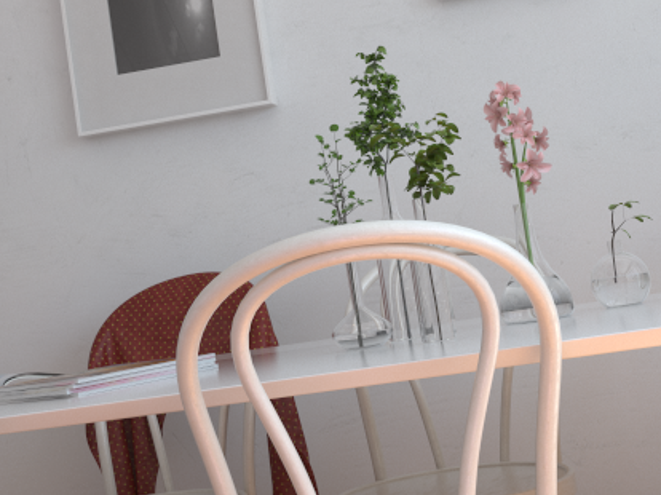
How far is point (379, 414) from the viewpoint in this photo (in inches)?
116

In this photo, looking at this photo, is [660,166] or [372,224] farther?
[660,166]

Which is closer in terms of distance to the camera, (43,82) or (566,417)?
(566,417)

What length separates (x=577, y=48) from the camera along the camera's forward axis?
2856 millimetres

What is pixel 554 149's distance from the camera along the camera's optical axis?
9.40 feet

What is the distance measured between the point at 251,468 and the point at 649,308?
39.0 inches

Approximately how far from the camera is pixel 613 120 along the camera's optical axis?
2842mm

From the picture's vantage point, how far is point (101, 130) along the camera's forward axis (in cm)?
300

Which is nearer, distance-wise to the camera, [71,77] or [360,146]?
[360,146]

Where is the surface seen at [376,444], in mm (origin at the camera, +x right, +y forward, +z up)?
(80, 2500, -344)

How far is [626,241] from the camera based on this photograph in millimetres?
2838

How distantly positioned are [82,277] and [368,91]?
49.0 inches

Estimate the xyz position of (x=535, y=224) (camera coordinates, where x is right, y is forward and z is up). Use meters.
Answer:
(0.42, 2.87, 0.05)

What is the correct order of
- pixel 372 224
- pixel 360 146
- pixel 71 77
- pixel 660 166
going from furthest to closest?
1. pixel 71 77
2. pixel 660 166
3. pixel 360 146
4. pixel 372 224

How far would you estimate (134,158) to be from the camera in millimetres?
3041

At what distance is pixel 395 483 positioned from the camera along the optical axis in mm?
2465

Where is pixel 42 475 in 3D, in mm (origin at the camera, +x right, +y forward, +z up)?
(-620, 3085, -488)

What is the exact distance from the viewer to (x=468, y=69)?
290cm

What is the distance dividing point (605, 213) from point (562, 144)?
163mm

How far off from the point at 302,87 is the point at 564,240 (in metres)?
0.63

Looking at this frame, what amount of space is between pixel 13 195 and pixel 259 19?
0.67 meters

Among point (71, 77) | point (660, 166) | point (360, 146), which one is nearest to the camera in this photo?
point (360, 146)

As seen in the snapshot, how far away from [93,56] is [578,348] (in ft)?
5.85
